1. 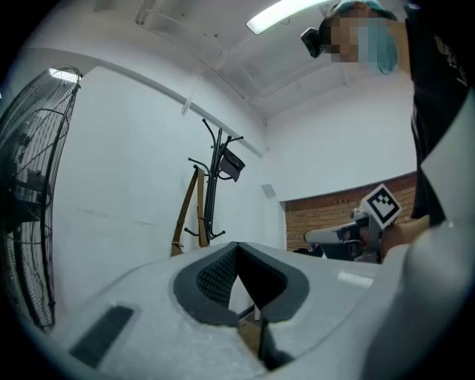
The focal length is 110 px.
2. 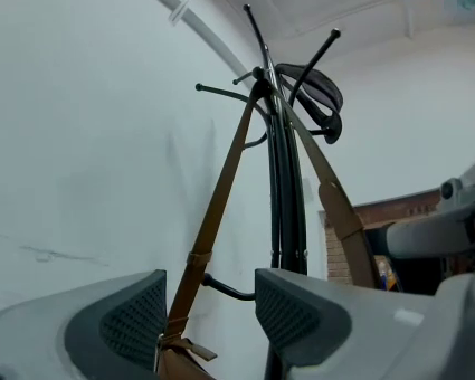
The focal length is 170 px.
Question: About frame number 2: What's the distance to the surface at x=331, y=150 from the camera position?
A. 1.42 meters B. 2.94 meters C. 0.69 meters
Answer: A. 1.42 meters

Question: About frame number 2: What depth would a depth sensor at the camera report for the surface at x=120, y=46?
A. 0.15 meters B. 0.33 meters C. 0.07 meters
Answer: B. 0.33 meters

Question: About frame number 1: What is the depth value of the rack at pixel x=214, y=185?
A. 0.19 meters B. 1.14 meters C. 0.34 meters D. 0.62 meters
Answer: D. 0.62 meters

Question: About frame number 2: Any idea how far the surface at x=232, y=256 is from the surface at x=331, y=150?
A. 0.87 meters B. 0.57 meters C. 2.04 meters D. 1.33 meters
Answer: D. 1.33 meters

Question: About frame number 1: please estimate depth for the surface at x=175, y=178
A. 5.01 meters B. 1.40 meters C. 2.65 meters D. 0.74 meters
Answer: D. 0.74 meters

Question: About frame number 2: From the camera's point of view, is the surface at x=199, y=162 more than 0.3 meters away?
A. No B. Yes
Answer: B. Yes

